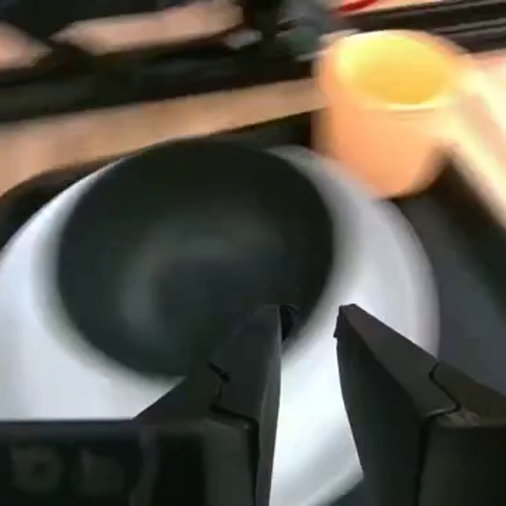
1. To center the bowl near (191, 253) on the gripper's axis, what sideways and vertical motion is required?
5.9 cm to the left and 4.1 cm down.
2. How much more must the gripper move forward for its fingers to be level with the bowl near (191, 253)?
Approx. 15.7 cm.
